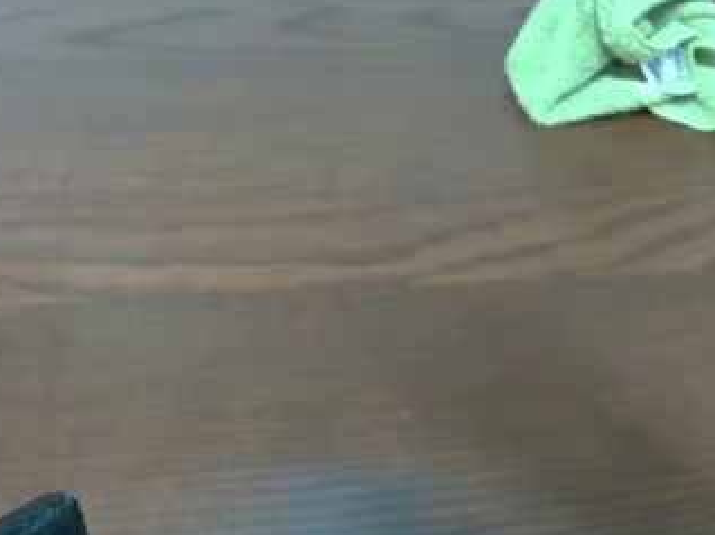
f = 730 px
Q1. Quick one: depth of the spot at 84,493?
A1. The depth is 10.0 in.

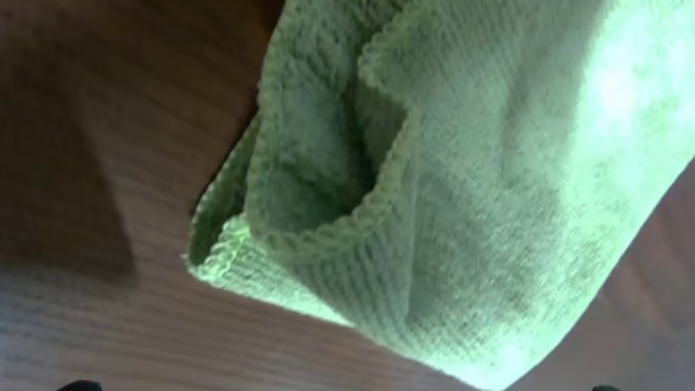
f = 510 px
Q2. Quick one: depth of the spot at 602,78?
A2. The depth is 5.7 in.

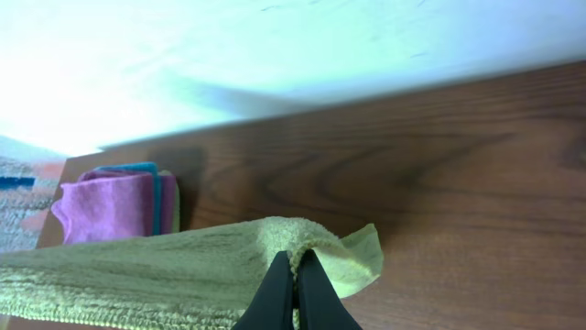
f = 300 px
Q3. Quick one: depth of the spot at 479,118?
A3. The depth is 11.8 in.

